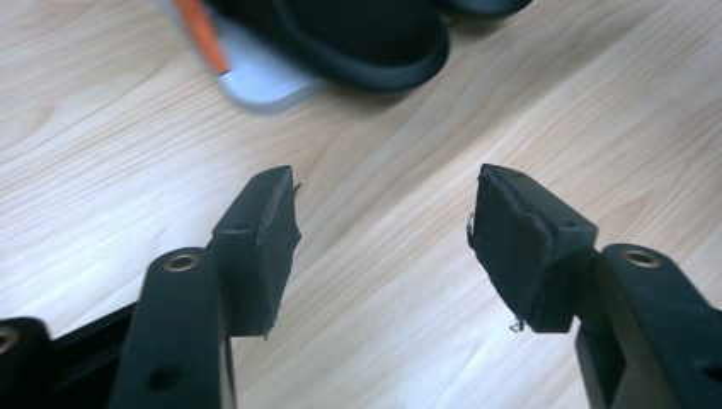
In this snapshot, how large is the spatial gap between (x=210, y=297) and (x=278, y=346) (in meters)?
0.114

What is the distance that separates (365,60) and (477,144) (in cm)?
8.5

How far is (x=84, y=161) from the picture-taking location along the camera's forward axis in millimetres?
189

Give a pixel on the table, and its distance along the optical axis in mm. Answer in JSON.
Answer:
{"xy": [409, 282], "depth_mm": 187}

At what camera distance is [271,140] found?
0.680 feet

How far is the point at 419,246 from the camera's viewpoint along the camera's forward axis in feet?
0.641

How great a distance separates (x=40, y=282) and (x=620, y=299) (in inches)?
8.51

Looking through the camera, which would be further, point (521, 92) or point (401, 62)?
point (521, 92)

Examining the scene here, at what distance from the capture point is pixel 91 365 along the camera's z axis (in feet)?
0.214

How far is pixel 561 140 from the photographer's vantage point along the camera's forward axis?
0.768 ft

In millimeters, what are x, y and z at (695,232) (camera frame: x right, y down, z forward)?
(202, 17, 221)

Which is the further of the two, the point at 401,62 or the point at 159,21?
the point at 159,21

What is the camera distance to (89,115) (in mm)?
199

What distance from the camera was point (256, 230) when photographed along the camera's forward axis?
0.077m

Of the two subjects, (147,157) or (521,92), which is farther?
(521,92)

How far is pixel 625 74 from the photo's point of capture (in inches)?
10.43

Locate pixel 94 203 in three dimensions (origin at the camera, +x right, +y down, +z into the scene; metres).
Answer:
(-0.132, -0.001, 0.182)
